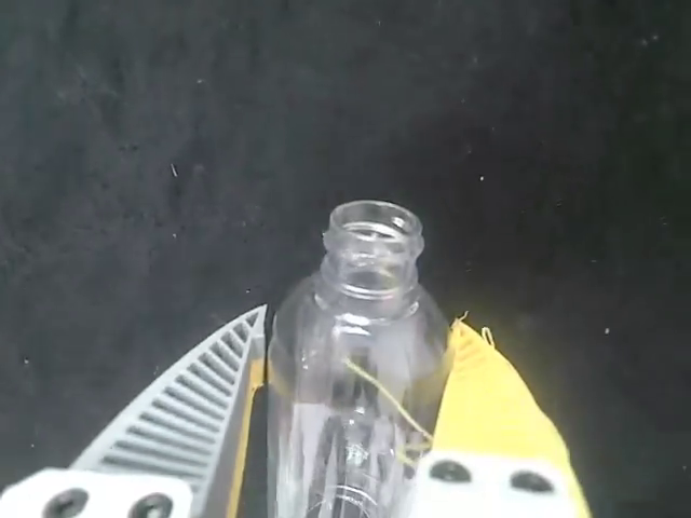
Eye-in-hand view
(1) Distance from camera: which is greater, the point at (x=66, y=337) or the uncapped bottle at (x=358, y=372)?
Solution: The point at (x=66, y=337) is the farther one.
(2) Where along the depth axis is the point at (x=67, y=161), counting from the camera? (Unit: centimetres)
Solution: About 13.7 cm.
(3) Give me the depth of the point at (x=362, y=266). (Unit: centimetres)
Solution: I'd estimate 10.8 cm.
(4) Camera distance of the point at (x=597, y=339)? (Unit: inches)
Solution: Roughly 6.5 in.
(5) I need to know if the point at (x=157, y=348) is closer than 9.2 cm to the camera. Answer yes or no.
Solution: No
